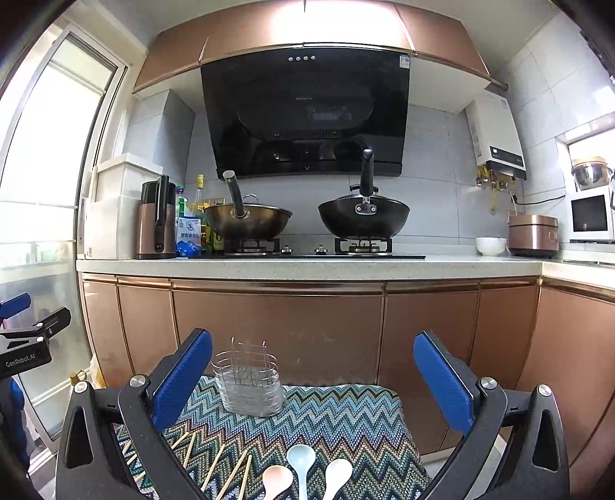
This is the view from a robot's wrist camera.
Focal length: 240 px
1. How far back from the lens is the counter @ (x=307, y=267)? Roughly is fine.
about 0.55 m
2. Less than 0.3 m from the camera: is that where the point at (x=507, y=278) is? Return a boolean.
false
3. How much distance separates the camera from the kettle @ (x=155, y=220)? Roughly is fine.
about 0.61 m
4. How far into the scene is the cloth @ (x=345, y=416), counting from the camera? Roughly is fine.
about 0.44 m
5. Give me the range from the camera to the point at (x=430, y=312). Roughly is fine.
about 0.56 m
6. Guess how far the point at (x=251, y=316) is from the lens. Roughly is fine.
about 0.57 m
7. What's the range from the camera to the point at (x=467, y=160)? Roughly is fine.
about 1.06 m
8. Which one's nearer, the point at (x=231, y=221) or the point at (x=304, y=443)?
the point at (x=304, y=443)
